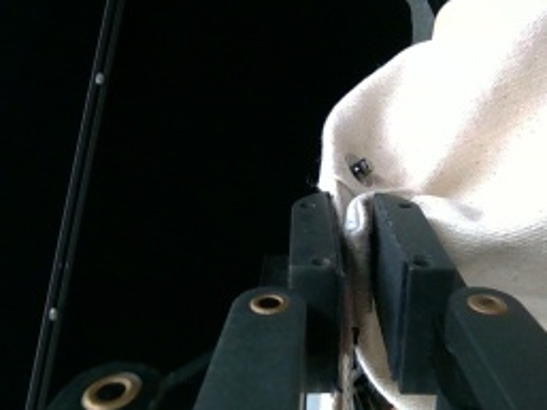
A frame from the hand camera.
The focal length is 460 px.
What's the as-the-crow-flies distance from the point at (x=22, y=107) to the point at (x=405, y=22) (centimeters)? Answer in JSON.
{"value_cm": 118}

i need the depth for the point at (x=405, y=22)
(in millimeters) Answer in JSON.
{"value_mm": 1533}

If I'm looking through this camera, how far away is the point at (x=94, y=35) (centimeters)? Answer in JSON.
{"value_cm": 107}

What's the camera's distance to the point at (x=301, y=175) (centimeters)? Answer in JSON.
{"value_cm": 135}

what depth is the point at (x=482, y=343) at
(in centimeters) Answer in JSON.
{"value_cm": 6}

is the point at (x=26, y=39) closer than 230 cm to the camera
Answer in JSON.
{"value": true}

